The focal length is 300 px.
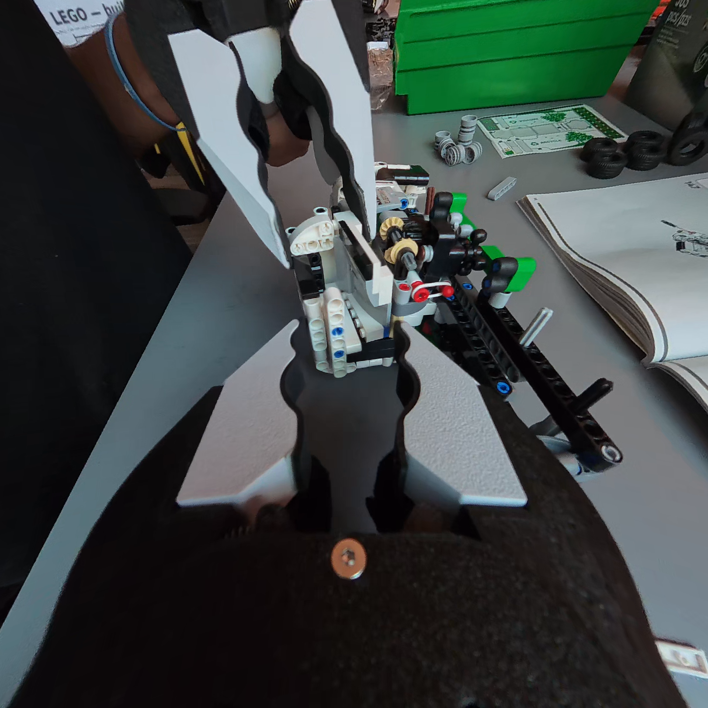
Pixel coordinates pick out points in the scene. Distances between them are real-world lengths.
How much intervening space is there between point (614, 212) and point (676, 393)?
0.17 metres

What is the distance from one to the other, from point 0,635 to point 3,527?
0.161ft

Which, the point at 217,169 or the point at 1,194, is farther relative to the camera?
the point at 1,194

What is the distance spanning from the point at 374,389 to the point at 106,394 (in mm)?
186

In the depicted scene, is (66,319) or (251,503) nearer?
(251,503)

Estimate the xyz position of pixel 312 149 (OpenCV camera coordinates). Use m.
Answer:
(-0.057, -0.277, 0.402)

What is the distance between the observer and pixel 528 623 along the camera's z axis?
43 mm

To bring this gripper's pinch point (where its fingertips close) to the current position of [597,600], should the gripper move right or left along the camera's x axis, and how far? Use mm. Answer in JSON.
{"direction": "right", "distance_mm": 40}

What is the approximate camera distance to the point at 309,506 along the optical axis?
0.16 meters

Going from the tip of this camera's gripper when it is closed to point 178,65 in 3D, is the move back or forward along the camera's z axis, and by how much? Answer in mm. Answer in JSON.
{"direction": "back", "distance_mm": 29}

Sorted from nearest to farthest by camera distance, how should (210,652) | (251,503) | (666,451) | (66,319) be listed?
(210,652) < (251,503) < (666,451) < (66,319)

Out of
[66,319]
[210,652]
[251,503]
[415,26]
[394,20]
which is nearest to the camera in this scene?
[210,652]

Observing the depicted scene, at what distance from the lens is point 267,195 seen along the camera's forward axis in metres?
0.13

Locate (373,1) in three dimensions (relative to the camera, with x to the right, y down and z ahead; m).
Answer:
(0.060, -1.098, 0.926)

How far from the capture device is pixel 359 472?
0.536ft

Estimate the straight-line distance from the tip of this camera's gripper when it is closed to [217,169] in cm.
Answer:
9.2

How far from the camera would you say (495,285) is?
0.12m

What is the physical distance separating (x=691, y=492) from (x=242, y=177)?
0.842ft

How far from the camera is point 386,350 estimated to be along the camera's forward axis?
0.15 m

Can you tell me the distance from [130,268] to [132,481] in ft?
0.74

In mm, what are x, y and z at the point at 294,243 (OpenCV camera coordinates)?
(-29, -54, 146)

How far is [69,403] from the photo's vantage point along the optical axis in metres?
0.18

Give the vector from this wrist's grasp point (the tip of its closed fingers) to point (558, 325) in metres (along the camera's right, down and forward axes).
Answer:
(0.142, -0.004, 0.052)

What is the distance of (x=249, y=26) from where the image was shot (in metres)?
0.14

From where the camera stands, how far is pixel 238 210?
331 mm

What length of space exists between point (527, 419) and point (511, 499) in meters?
0.13
